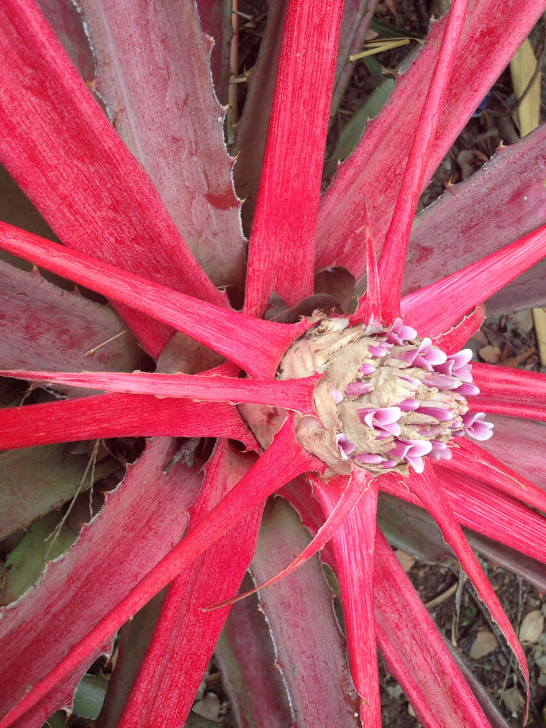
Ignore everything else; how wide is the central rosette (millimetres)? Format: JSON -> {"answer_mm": 66}
